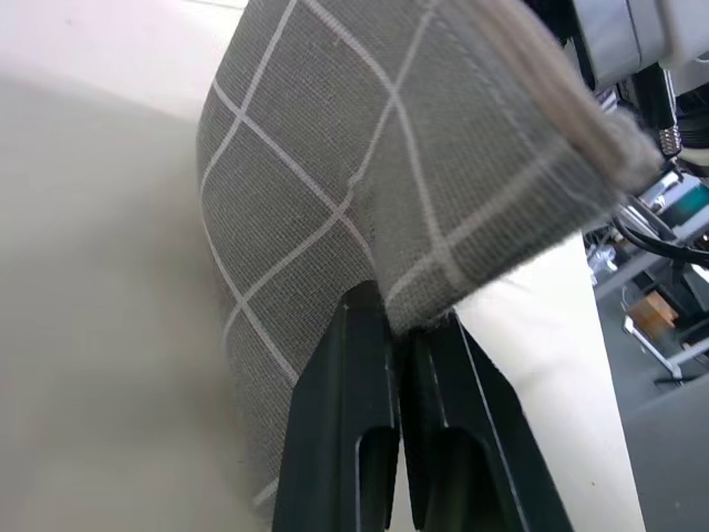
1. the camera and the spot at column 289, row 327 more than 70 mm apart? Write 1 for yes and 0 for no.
1
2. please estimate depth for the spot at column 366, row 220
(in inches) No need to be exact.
4 in
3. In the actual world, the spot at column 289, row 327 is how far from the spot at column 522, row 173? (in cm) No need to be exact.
6 cm
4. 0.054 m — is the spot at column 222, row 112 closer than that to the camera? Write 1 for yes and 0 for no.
0
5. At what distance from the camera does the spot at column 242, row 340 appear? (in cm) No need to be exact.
11 cm
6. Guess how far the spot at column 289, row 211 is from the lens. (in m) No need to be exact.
0.11 m
